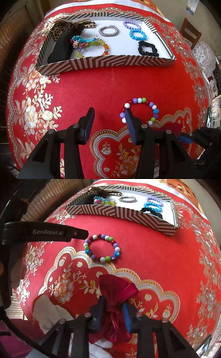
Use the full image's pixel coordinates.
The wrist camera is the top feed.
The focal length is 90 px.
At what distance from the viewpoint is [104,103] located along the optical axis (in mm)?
145

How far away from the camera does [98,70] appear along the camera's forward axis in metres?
0.165

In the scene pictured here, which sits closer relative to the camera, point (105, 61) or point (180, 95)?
point (105, 61)

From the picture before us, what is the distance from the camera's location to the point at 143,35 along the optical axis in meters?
0.220

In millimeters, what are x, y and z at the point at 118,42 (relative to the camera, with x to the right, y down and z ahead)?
(24, -123, 196)

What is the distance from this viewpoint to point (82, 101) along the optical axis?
14.3 centimetres

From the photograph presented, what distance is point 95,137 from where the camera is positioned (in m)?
0.126

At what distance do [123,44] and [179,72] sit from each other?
19.7cm

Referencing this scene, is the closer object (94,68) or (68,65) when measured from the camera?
(68,65)

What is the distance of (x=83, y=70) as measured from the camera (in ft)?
0.531

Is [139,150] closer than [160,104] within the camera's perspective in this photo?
Yes

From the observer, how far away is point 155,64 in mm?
173

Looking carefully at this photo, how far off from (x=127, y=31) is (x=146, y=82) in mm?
183

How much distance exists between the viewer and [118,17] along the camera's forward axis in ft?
0.743

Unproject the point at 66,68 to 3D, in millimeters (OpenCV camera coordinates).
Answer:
(-80, -42, 143)

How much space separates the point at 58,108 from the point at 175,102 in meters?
0.254

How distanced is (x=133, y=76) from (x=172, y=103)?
11.7cm
